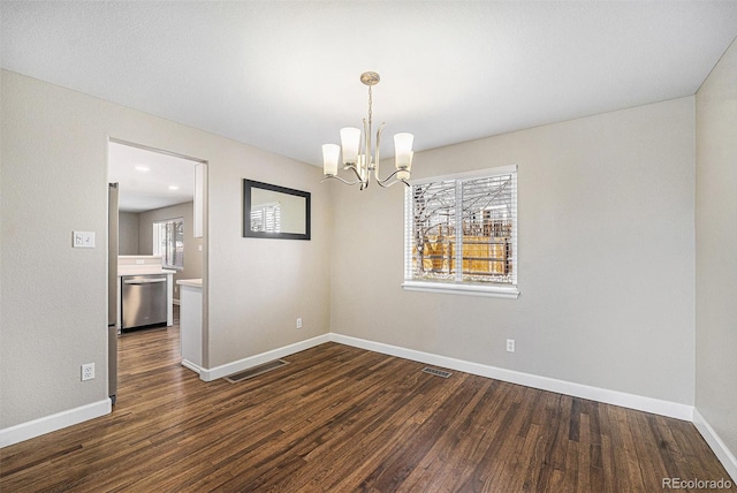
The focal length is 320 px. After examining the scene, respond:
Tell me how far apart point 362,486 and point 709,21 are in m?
3.05

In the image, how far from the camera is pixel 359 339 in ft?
13.8

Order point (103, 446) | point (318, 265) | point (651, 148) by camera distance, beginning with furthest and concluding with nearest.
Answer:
point (318, 265) > point (651, 148) > point (103, 446)

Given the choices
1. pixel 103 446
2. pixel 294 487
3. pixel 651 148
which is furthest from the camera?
pixel 651 148

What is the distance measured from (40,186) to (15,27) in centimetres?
99

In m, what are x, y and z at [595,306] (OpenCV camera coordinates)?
(1.95, 0.52, 2.71)

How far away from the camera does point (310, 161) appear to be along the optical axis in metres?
4.16

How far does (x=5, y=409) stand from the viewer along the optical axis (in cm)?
205

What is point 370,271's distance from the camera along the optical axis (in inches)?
163

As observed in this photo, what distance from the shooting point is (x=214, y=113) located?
2748mm

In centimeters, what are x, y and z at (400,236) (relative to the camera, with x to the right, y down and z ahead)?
(39, -12, 387)

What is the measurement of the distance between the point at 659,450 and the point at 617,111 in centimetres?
252

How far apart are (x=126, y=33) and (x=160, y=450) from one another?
8.17 ft

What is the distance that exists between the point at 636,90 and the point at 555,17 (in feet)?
4.02

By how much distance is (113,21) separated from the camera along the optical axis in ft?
5.42

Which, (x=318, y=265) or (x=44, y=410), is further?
(x=318, y=265)

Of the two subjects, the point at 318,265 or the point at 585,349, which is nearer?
the point at 585,349

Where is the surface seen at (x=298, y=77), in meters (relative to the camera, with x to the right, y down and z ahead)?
(-0.48, -1.16, 2.18)

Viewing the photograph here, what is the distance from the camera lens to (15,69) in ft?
6.77

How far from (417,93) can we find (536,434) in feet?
8.53

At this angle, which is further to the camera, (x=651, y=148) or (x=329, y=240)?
(x=329, y=240)

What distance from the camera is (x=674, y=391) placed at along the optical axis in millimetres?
2432

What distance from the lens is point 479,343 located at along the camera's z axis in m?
3.29
